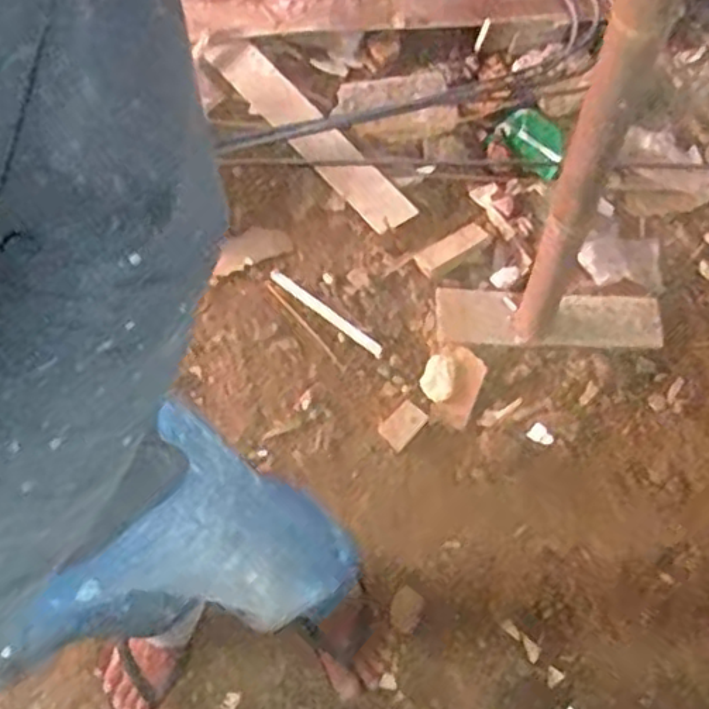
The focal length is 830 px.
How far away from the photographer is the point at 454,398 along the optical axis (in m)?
1.369

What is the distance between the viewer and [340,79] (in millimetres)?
1676

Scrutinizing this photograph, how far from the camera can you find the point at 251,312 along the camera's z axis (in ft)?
4.721

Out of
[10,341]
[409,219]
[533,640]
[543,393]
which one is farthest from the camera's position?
[409,219]

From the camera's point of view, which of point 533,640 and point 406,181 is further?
point 406,181

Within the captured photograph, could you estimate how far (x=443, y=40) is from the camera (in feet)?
5.600

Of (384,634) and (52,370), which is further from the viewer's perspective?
(384,634)

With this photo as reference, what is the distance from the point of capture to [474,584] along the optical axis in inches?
50.05

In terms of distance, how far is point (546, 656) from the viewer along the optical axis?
121.9cm

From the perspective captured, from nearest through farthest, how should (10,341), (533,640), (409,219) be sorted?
(10,341) → (533,640) → (409,219)

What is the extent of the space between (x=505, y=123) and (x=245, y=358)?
701 mm

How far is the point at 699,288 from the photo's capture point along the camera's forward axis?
4.845 feet

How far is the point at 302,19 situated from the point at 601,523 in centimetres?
115.9

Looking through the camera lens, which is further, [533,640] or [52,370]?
[533,640]

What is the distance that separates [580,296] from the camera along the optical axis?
4.764 ft

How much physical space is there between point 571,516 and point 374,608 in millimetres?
345

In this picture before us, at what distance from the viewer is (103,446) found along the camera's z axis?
356 millimetres

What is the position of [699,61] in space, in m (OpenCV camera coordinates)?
(0.715, -0.607, 1.693)

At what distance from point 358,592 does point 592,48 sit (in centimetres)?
113.5

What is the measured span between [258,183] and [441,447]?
2.002 ft

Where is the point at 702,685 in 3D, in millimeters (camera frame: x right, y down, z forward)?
(514, 489, 1214)

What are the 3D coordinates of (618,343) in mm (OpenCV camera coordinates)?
(455, -19, 1416)

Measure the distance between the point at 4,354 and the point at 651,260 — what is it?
1343mm
